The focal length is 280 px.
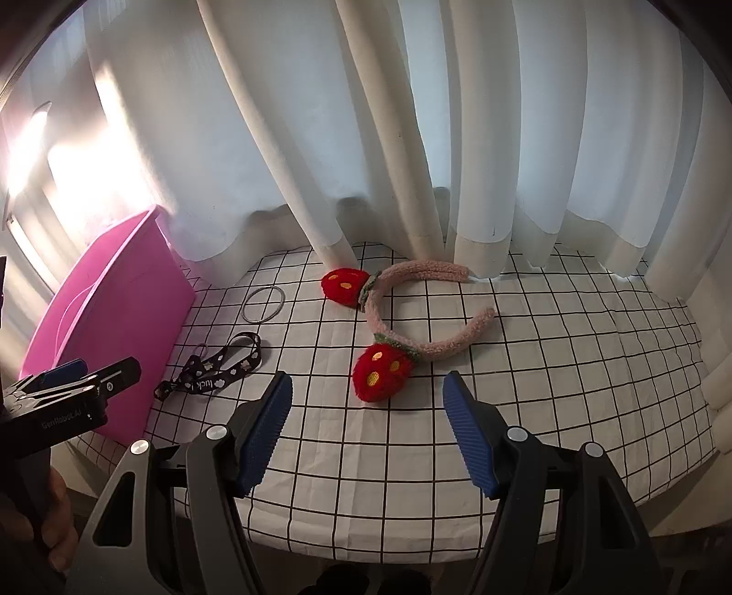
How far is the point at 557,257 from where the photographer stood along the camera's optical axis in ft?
1.259

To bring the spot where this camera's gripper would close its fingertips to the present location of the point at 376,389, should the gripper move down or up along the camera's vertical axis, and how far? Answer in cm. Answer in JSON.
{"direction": "down", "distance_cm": 4.0}

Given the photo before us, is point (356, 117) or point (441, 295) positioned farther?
point (441, 295)

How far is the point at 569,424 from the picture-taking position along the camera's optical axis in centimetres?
23.5

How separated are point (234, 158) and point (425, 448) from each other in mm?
469

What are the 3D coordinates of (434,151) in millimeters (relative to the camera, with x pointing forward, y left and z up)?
(339, -92, 223)

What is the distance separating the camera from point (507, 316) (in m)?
0.337

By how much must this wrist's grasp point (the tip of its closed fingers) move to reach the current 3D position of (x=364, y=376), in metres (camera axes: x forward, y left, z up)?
(0.149, 0.005, -0.028)

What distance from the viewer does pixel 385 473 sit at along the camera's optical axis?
0.246 metres

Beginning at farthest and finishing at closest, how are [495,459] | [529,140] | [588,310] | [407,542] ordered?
[588,310], [529,140], [407,542], [495,459]

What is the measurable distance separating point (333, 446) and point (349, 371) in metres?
0.090

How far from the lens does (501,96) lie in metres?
0.187

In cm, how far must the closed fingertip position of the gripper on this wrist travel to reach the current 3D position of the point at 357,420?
17.5

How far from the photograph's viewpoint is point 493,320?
1.104 feet

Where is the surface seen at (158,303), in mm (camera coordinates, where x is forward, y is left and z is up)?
(346, 324, 14)

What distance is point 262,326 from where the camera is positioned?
1.264ft

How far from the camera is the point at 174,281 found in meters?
0.388

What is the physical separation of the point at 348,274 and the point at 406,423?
0.662 ft

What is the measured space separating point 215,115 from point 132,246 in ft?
0.719

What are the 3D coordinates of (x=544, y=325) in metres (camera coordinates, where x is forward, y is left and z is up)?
(0.318, -0.230, -0.017)

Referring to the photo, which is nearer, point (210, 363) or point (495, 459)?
point (495, 459)

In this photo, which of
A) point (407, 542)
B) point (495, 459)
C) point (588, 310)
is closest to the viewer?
point (495, 459)

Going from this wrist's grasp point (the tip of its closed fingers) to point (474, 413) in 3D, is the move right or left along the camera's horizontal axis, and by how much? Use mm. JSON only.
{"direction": "right", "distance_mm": 35}

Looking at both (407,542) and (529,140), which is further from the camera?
(529,140)

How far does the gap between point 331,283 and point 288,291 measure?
0.286 feet

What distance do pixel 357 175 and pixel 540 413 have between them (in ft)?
1.265

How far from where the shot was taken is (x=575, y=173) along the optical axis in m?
0.292
